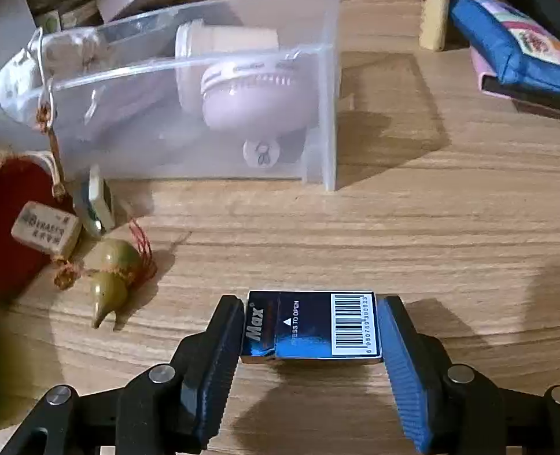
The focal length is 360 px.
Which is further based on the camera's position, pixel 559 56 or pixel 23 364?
pixel 559 56

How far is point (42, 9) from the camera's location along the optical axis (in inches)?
10.22

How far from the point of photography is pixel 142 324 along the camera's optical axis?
0.14 m

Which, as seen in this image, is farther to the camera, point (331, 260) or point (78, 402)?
point (331, 260)

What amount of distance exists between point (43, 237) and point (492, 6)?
1.241ft

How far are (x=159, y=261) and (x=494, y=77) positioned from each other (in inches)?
10.75

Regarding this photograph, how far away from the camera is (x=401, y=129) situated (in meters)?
0.22

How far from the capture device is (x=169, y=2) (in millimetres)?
339

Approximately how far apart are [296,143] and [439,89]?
0.17 m

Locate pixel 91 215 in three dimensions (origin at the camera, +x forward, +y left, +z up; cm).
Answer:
(17.7, 10.4, 0.6)

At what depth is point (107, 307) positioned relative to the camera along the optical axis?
138mm

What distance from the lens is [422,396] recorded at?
65mm

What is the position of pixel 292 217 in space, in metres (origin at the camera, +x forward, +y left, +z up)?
(0.174, -0.006, 0.005)

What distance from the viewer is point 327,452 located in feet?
0.32

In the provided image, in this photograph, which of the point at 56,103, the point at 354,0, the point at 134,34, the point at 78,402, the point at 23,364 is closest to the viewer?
the point at 78,402

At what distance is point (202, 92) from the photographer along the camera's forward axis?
15.6 cm

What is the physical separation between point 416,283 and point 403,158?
0.289ft

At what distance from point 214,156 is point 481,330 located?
154mm

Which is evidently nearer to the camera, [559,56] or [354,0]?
[559,56]

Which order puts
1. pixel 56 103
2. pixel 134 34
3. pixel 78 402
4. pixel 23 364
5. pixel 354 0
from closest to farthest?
pixel 78 402, pixel 23 364, pixel 56 103, pixel 134 34, pixel 354 0

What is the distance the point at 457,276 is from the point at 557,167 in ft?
0.41

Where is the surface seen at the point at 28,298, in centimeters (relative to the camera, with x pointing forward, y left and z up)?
(15.5, 13.6, -3.8)

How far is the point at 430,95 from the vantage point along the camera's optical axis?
25.0cm
